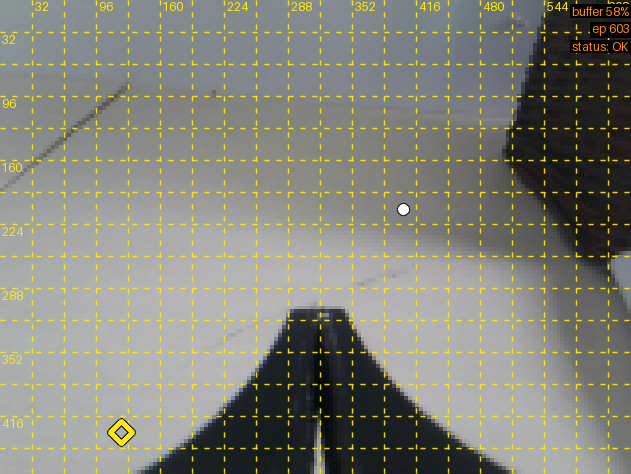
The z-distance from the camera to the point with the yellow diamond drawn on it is 28 cm.
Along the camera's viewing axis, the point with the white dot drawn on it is 46 cm out.
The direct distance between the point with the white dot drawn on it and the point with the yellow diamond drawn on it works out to 30 cm.
